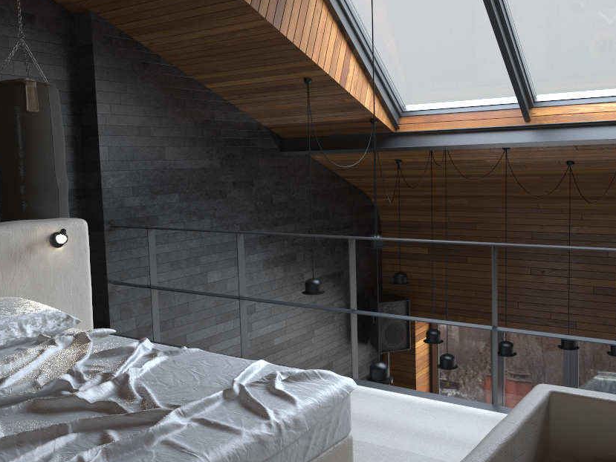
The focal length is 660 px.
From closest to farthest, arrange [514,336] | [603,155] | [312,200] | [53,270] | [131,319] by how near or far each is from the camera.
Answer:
[53,270], [131,319], [603,155], [312,200], [514,336]

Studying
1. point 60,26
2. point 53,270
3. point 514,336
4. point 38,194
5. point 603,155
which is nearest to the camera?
point 53,270

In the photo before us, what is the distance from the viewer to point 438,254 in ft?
28.7

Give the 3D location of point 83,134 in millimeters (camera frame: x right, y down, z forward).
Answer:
(-1835, -794, 5433)

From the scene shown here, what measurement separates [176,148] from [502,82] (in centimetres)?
299

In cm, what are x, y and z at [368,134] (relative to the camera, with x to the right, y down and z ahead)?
(62, -98, 671)

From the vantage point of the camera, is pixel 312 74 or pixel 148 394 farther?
pixel 312 74

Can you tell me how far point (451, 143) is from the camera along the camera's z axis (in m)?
6.18

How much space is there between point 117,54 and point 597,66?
392 centimetres

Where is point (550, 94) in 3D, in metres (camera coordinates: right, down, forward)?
(2.12, -1.19, 5.72)

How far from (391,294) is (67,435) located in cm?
737

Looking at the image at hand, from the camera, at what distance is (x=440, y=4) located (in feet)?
17.5

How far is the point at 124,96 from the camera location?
18.1 feet

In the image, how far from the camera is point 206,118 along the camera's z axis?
249 inches

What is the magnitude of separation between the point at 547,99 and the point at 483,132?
62cm

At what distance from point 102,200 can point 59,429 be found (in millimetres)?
3733

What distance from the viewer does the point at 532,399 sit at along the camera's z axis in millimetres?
2165

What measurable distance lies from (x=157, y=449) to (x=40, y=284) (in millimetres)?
2001

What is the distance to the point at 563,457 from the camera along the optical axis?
223 cm

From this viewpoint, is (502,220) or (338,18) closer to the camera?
(338,18)

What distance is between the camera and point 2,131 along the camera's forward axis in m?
4.17

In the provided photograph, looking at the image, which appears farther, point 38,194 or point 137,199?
point 137,199

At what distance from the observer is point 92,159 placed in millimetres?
5404
